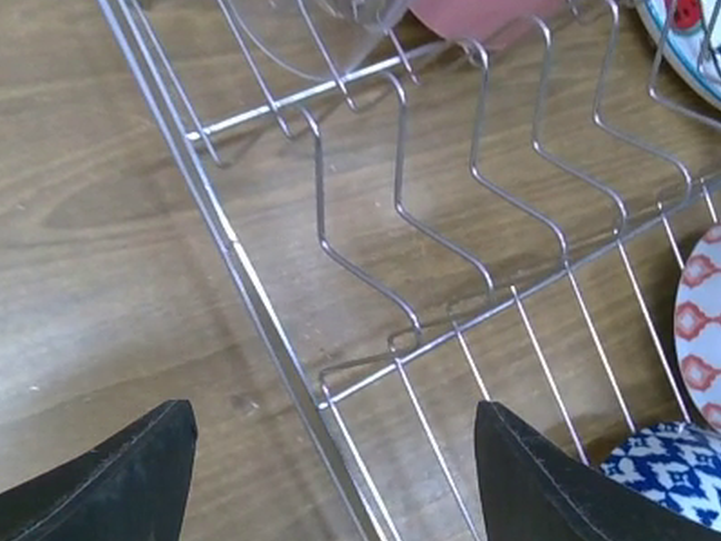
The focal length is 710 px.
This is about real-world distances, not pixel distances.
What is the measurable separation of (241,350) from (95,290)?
0.194ft

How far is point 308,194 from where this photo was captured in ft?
0.978

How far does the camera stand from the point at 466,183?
12.77 inches

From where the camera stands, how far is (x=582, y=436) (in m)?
0.327

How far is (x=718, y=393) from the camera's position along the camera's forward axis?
302mm

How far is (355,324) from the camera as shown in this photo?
297 millimetres

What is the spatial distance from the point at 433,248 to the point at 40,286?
0.160 metres

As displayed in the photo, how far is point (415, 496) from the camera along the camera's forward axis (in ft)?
0.966

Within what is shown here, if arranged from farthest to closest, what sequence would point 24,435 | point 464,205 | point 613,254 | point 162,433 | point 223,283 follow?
point 613,254
point 464,205
point 223,283
point 24,435
point 162,433

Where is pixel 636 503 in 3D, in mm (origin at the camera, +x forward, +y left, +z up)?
(89, -36, -30)

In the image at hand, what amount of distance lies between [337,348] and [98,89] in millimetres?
136

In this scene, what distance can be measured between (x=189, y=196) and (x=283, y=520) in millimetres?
133

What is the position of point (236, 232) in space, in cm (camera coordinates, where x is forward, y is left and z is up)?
(28.5, 4.9, 1.5)

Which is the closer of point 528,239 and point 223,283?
point 223,283

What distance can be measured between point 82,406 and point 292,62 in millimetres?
162

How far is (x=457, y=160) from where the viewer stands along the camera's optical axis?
325mm

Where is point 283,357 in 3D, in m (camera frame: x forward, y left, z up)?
(0.284, 0.031, -0.035)

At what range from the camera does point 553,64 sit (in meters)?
0.350

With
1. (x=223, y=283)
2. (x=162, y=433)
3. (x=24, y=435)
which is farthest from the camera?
(x=223, y=283)

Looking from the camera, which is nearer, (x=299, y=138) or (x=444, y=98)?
(x=299, y=138)

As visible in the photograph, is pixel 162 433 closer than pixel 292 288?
Yes

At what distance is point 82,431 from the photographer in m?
0.255

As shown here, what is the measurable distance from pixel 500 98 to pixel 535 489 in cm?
26.8
